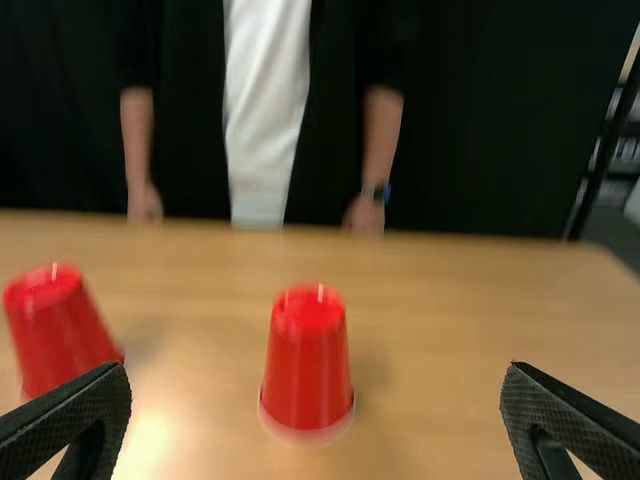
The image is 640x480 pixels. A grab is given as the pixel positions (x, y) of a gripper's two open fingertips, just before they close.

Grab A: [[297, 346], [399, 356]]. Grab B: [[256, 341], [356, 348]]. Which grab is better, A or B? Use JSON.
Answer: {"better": "B", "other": "finger_hits_object"}

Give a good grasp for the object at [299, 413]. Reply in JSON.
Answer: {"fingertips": [[257, 342], [357, 345]]}

